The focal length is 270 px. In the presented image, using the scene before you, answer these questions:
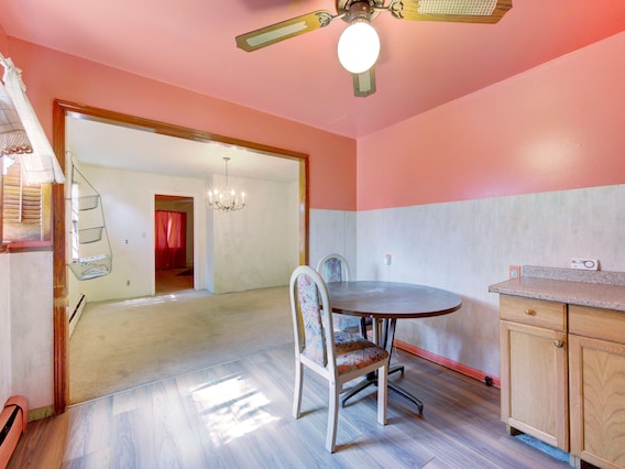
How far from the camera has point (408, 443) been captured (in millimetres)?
1498

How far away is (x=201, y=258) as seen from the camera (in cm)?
576

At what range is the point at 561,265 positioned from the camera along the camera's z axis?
174cm

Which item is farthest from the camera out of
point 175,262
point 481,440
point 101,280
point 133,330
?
point 175,262

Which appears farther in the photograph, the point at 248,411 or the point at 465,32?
the point at 248,411

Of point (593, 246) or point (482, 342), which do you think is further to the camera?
point (482, 342)

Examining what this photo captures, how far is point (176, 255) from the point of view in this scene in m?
8.49

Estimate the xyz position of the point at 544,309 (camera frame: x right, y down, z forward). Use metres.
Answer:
(1.22, 0.39, 1.38)

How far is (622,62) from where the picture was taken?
1531 millimetres

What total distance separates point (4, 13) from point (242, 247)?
449cm

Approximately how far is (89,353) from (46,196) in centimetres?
177

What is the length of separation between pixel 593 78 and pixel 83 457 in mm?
3654

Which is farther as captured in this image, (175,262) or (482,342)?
(175,262)

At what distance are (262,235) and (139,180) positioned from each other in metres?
2.51

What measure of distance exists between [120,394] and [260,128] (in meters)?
2.43

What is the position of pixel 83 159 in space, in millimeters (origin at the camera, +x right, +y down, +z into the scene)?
(-3477, -1147, 4200)

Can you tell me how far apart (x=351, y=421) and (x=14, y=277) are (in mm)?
2244

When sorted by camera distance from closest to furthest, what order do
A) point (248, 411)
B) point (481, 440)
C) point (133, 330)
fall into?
point (481, 440)
point (248, 411)
point (133, 330)

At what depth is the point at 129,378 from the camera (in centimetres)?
225

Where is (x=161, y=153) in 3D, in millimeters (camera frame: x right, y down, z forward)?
(-2144, -1152, 3896)

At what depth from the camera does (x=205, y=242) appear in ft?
18.8

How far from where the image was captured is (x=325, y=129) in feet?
9.87

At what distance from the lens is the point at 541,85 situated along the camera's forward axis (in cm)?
183
